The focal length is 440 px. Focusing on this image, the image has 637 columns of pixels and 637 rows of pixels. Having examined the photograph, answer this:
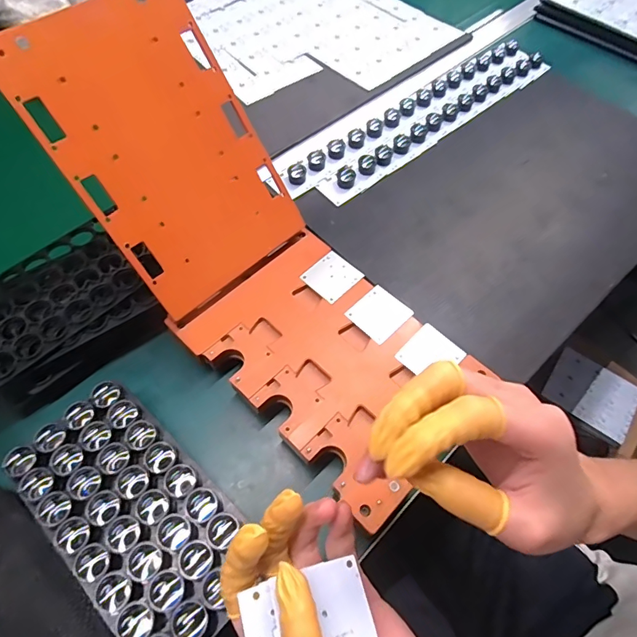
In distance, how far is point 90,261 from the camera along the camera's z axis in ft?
1.338

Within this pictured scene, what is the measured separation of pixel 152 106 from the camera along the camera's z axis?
35.4cm

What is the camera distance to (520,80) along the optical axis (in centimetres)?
64.1

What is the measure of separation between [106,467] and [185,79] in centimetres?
30.9

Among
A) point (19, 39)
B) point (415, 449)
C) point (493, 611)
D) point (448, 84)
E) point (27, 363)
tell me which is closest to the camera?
point (415, 449)

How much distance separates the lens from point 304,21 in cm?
71.8

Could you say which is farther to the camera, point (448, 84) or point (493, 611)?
point (448, 84)

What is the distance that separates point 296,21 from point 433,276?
0.525 meters

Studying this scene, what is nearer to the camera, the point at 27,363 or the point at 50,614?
the point at 50,614

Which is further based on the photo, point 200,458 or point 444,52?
point 444,52

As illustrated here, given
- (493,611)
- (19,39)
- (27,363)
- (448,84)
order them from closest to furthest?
1. (19,39)
2. (27,363)
3. (493,611)
4. (448,84)

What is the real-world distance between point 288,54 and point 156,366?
0.518 metres

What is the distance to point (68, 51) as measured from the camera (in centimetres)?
32.1

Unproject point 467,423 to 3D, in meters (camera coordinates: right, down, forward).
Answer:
(0.065, 0.046, 0.192)

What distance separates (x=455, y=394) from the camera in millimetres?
209

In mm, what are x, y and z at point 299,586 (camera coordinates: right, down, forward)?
(-9, 125, 206)

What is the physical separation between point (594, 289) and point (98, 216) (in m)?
0.470

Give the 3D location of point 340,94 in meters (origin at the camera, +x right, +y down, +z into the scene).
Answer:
(0.031, -0.320, 0.631)

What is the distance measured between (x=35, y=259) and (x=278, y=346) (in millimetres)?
237

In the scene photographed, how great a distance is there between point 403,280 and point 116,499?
0.323m

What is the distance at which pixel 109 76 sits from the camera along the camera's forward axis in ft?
1.104

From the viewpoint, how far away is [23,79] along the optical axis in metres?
0.308

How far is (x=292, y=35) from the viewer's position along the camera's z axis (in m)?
0.691
